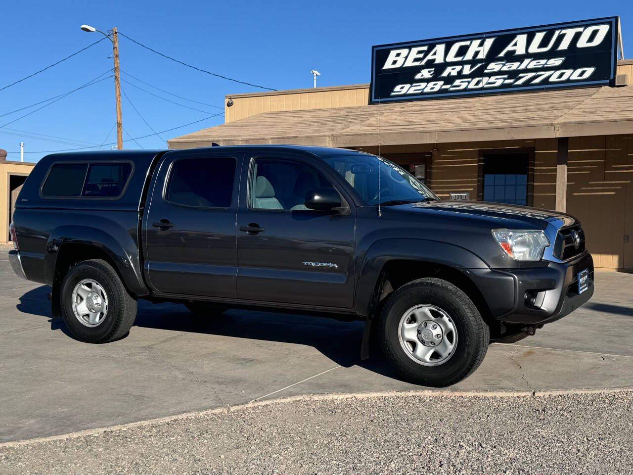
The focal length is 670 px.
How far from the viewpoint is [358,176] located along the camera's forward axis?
605 cm

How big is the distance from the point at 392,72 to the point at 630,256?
6.81m

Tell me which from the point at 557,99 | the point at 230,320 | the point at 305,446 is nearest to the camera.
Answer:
the point at 305,446

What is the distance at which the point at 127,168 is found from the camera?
22.3 ft

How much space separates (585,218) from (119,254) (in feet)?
35.9

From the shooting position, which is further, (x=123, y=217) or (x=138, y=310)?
(x=138, y=310)

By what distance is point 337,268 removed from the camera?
5.58m

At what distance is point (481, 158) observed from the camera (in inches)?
602

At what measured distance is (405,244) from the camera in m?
5.25

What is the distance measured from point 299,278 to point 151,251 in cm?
160

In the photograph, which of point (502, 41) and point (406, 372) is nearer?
point (406, 372)

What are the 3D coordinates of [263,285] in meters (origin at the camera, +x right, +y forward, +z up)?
(-0.47, 5.90, -0.42)

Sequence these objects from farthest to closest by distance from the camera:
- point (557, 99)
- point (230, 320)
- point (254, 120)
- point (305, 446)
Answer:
point (254, 120), point (557, 99), point (230, 320), point (305, 446)

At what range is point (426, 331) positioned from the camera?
5.24 m

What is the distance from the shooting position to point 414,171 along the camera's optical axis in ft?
53.6

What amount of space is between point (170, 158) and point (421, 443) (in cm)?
386

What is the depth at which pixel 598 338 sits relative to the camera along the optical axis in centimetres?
708

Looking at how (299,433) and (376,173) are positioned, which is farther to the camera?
(376,173)

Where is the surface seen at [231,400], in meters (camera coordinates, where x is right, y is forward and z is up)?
(-0.62, 4.89, -1.18)

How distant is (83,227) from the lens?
22.1 feet

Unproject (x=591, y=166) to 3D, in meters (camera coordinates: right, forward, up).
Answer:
(5.79, 14.20, 1.49)

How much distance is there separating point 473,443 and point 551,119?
888cm

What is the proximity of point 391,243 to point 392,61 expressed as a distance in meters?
11.8
